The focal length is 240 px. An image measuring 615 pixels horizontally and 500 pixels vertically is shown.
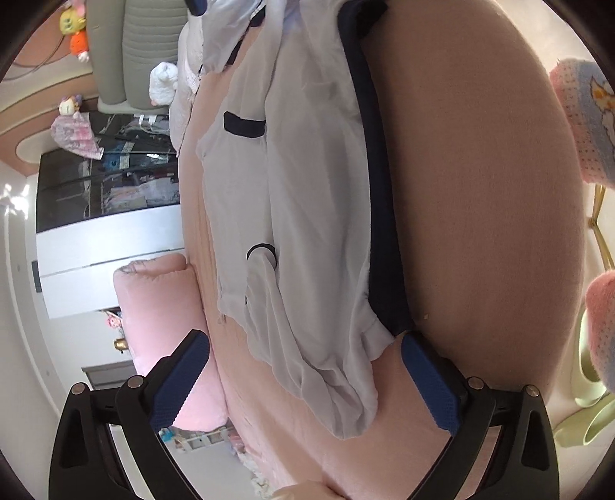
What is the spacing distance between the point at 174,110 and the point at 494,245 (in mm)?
1233

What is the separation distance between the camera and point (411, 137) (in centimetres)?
10.6

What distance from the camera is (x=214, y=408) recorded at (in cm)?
83.9

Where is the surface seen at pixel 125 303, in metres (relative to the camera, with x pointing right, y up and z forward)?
(-0.732, -0.165, 0.758)

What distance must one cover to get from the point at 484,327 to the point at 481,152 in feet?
0.274

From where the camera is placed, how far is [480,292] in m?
0.090

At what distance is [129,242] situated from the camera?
1584 millimetres

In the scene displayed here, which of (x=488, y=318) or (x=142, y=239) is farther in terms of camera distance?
(x=142, y=239)

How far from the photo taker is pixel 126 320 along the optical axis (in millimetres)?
774

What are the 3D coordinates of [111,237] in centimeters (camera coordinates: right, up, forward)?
(-160.2, 20.8, 148.7)

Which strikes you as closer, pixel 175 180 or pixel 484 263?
pixel 484 263

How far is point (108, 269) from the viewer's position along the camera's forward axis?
148.0cm

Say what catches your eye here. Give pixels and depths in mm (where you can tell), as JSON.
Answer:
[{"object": "grey shirt", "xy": [308, 200]}, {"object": "pink bed", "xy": [481, 192], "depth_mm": 82}]

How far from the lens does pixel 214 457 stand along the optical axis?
1.609 meters

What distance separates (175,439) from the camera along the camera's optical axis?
5.467ft

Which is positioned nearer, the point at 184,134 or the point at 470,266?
the point at 470,266

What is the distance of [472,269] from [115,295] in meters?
2.217

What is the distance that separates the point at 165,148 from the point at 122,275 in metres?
1.577
